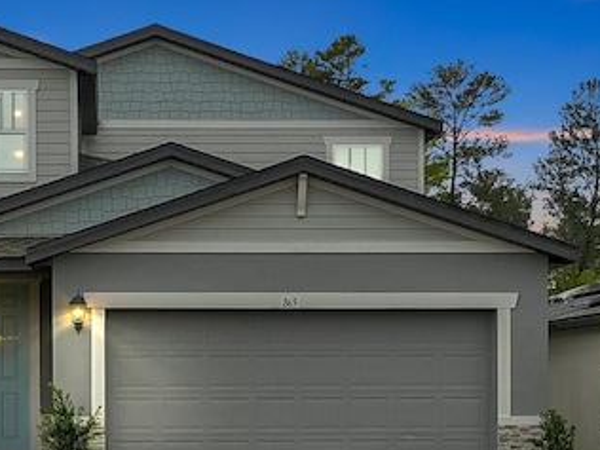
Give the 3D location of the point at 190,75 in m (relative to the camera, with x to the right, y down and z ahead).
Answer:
(-2.04, -2.80, 20.96)

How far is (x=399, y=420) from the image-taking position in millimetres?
13999

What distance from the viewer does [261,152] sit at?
2093cm

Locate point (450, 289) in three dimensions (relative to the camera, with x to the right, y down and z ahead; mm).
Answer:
(1838, 795, 14014)

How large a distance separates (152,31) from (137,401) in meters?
9.00

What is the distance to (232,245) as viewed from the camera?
13782mm

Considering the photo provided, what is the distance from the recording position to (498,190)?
40070mm

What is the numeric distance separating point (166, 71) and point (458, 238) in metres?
8.70

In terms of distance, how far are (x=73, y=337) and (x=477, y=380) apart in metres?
5.03

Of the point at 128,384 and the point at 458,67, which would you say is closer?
the point at 128,384

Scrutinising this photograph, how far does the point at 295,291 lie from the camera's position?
45.5 ft

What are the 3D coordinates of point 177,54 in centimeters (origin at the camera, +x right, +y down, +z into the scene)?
(-229, -320, 2103)

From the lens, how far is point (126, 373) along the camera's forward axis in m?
13.8

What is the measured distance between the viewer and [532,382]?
1402 centimetres

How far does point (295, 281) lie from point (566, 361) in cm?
711

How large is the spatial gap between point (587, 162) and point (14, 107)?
2676cm

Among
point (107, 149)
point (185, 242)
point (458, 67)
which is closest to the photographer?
point (185, 242)

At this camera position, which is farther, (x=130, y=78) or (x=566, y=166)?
(x=566, y=166)

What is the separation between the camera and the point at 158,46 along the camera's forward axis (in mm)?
20906

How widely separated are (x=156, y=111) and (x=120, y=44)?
1.38m

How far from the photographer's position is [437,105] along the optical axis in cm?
3952

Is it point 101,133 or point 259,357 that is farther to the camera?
point 101,133

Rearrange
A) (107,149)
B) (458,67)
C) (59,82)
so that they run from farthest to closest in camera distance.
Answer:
(458,67)
(107,149)
(59,82)
